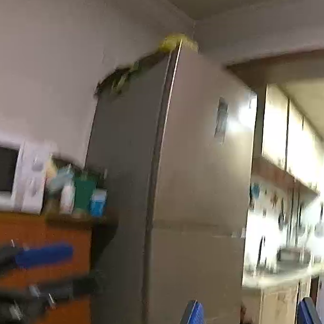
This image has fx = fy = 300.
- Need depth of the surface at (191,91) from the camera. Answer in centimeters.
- 112.8 cm
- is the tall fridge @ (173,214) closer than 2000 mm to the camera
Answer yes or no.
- Yes
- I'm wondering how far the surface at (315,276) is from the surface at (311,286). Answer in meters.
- 0.109 m
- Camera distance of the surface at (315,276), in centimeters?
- 243.2 cm
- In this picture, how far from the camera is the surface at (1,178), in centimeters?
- 89.7 cm
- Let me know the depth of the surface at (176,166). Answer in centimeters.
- 105.0 cm
